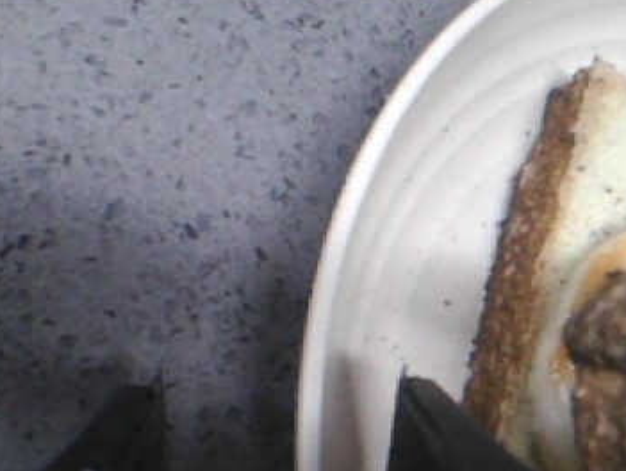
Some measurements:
- What's the camera's distance to pixel [225, 63]? Measure in centimetres.
= 15.4
- For this image, determine the depth of pixel [448, 348]. Measure in centimetres.
= 15.9
- In terms of depth, which comes first from the camera: pixel [357, 118] or pixel [4, 15]?
= pixel [4, 15]
- At what distance from the camera does pixel [539, 345] appear? Measure in centimetres.
= 14.5
- Find the distance between pixel [616, 261] and the camera. Measure in centimetres.
= 14.5
- How far is pixel [378, 11] from me, looking through this camera? Measure in centimetres.
= 17.0
- Please estimate how far pixel [539, 345] lies from pixel [378, 11]. Measure in centimetres.
= 7.0
